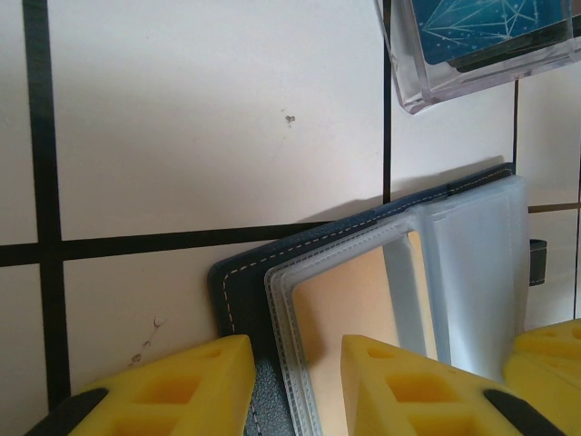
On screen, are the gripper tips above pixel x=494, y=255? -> no
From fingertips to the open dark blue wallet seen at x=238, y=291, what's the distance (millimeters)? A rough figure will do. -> 22 millimeters
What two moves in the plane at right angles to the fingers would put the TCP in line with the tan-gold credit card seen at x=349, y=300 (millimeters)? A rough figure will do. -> 17 millimeters to the right and 4 millimeters up
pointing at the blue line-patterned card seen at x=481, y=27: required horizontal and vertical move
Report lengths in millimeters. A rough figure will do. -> 58 millimeters to the right and 77 millimeters up
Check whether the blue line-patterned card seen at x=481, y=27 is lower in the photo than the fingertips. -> no
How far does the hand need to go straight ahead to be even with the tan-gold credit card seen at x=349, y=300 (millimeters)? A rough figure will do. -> 16 millimeters
